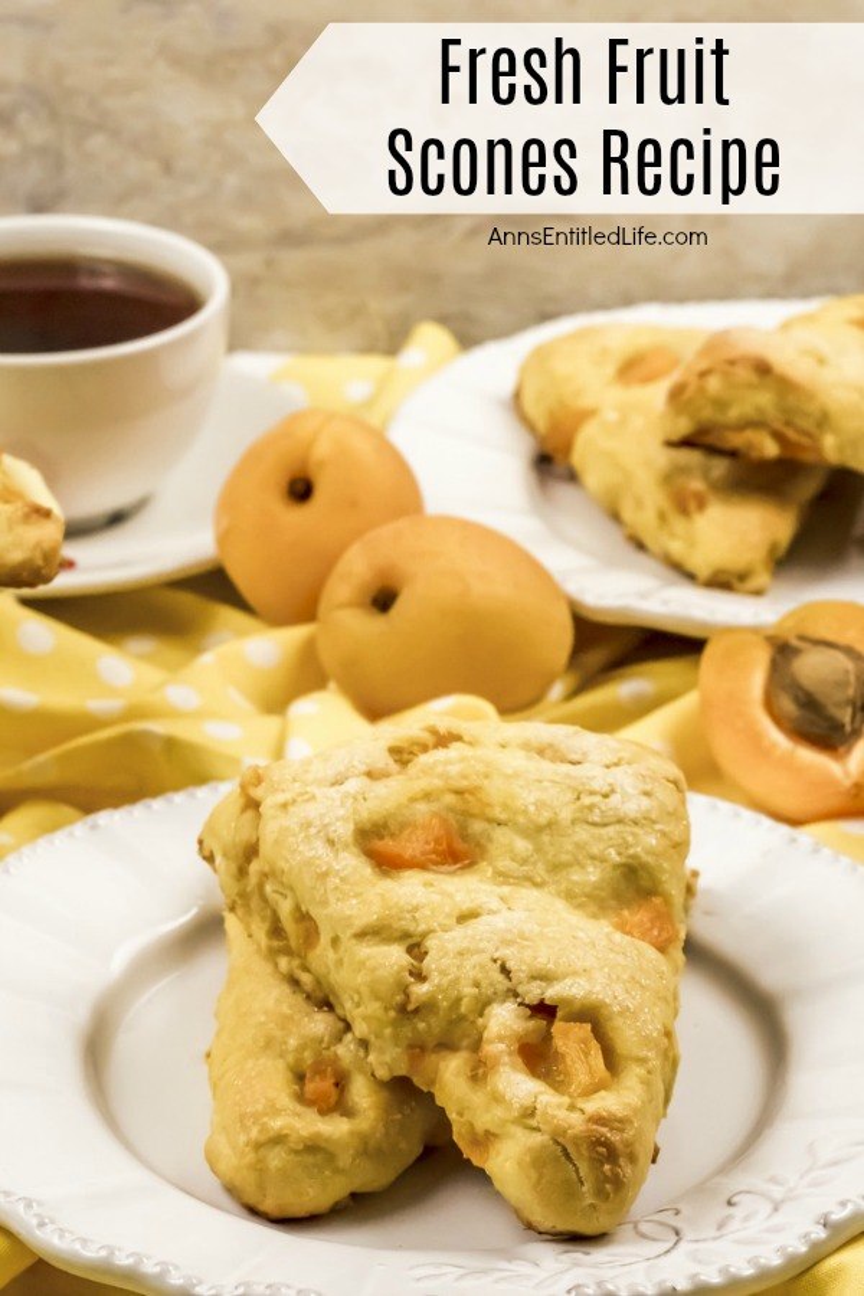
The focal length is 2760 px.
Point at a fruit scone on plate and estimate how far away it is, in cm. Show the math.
Position in the image: (487, 938)
Edge pixels: (336, 752), (651, 1158)
Size in the image = √((651 - 336)² + (1158 - 752)²) = 514 px
True size ≈ 9.8 cm
Distance = focal length · true size / size in the image = 2760 · 9.8 / 514 = 52.6 cm
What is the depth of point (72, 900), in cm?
58.1
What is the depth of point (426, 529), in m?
0.67
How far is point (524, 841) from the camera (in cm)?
54.1
